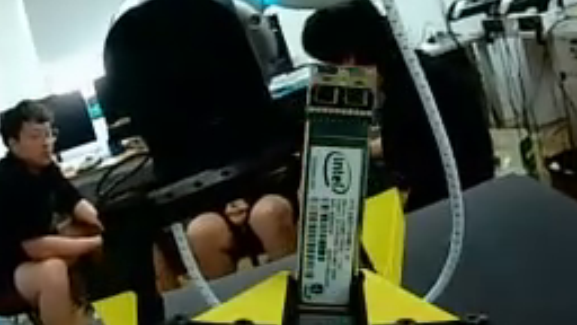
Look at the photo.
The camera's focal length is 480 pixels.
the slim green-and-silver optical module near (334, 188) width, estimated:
0.5 in
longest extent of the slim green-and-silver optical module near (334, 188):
2.2 in
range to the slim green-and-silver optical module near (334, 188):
4.0 in
